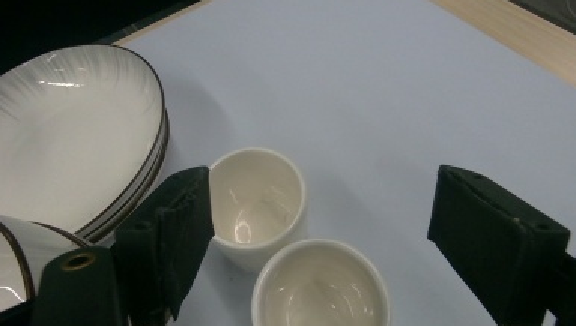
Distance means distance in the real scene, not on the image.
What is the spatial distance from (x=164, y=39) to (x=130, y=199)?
210 millimetres

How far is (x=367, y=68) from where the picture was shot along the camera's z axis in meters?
0.31

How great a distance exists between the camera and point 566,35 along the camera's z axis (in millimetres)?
330

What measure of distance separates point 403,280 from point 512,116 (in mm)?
172

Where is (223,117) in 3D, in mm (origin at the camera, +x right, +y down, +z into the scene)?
(-58, -41, 296)

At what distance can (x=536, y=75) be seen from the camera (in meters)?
0.29

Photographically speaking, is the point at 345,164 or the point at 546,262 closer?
the point at 546,262

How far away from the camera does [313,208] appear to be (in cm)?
24.6

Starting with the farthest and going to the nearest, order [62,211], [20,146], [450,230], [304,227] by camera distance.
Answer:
[20,146] > [62,211] > [304,227] > [450,230]

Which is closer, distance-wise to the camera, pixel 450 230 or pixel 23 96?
pixel 450 230

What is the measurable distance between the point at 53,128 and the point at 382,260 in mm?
299

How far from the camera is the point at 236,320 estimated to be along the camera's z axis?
21.1cm

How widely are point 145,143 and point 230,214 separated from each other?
0.10m

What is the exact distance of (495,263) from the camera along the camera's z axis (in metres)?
0.07

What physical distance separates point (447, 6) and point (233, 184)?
327 mm

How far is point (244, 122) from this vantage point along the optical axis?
0.955 feet

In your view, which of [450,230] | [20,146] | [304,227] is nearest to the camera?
[450,230]

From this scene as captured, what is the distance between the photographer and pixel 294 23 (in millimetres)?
354

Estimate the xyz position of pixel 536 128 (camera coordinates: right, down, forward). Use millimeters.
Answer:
(204, -28, 265)

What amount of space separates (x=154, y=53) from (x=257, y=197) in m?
0.22

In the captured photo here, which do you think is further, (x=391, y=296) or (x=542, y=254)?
(x=391, y=296)

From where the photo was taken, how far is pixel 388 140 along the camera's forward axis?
270mm

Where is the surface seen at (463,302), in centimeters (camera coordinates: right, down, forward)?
(11.2, 8.9, 20.6)
